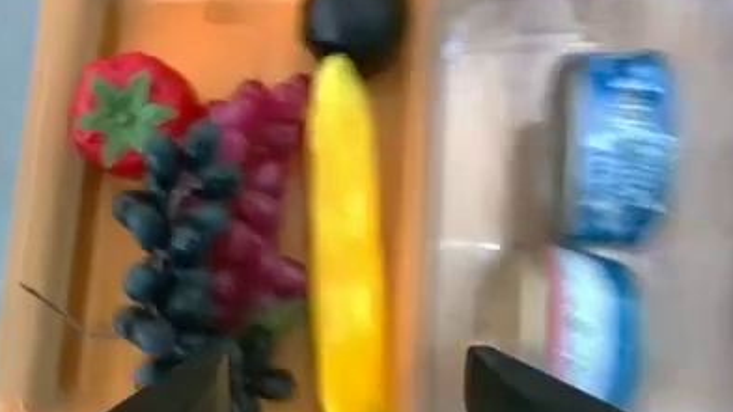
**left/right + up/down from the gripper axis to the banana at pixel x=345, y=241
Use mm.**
It's 12 mm right and 31 mm down in the gripper's frame.

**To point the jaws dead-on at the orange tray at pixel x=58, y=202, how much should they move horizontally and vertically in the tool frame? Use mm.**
Go 132 mm left and 21 mm down.

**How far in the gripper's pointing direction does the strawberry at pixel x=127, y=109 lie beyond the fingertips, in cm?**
Roughly 19.4 cm ahead of the tips.

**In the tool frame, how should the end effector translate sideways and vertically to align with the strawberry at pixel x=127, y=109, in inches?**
Move 3.5 in left and 1.0 in up.

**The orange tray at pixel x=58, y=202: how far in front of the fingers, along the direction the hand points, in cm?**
Around 20.3 cm to go.

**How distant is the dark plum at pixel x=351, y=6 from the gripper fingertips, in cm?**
It measures 22.2 cm.

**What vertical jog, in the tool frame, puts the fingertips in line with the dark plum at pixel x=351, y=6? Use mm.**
Shift 72 mm up.

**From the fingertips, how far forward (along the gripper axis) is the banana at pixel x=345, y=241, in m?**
0.169 m along the approach axis.

